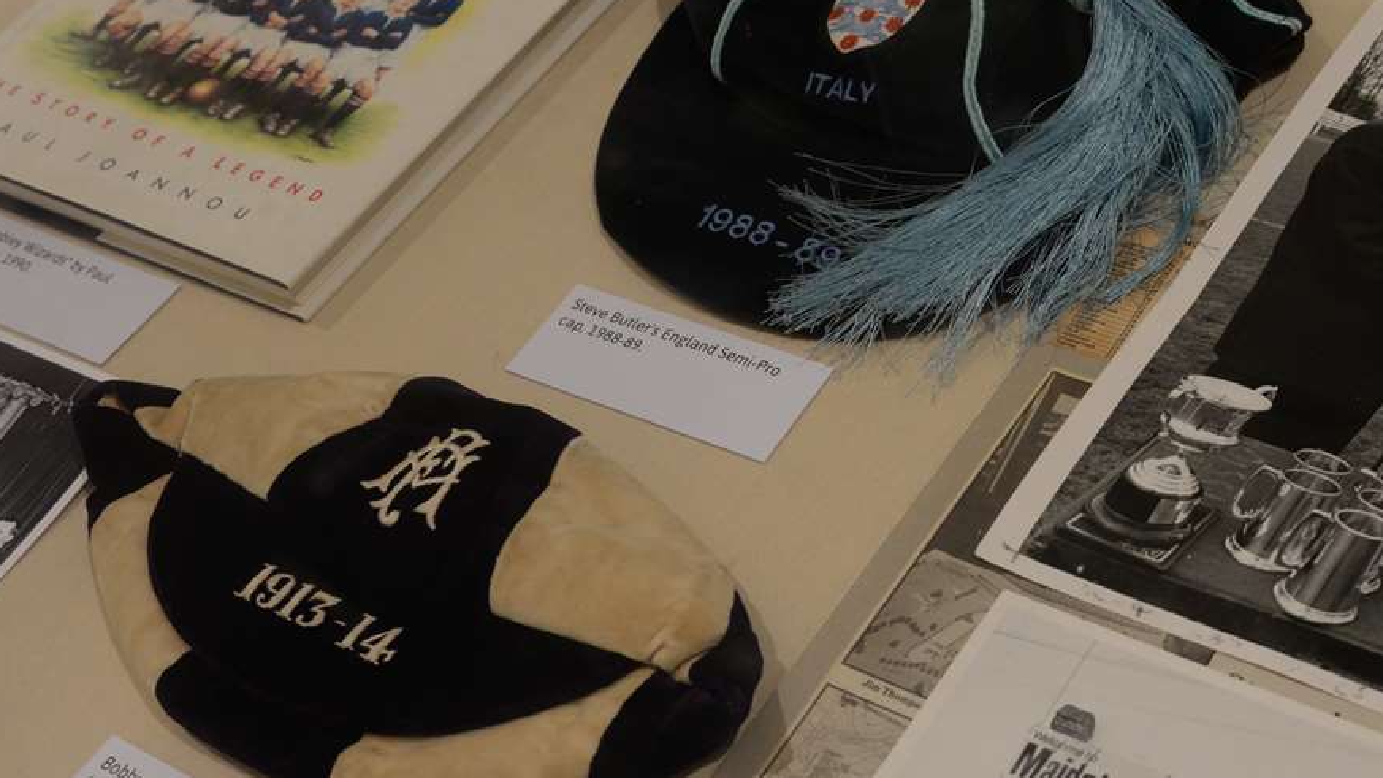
Q: Which is nearer to the camera, would you say: the spot at (1173, 758) or the book with white cover?
a. the spot at (1173, 758)
b. the book with white cover
A: a
Q: The light blue tassel is less than 400 mm from camera, true?
a. Yes
b. No
A: b
Q: Please give distance of the spot at (1040, 64) from the spot at (697, 382).
a. 139 mm
b. 74 mm
c. 489 mm
d. 261 mm
A: a
Q: At what distance from the camera does the black velvet football cap located at (937, 67) appear?
a. 453 mm
b. 1810 mm
c. 906 mm
A: c
Q: How far is the black velvet football cap located at (937, 67) to the book with white cover located at (319, 11)?
a. 107 mm
b. 226 mm
A: b
Q: Guess how far the spot at (1040, 64) is from the lens.
a. 488 mm
b. 142 mm
c. 263 mm
d. 907 mm
A: d
Q: How far off is the spot at (807, 427) from whoever took this picture?
a. 879 mm
b. 1561 mm
A: a
Q: What depth would a depth sensor at the camera report for the spot at (697, 382)?
a. 191 mm
b. 1922 mm
c. 891 mm
d. 413 mm
A: c
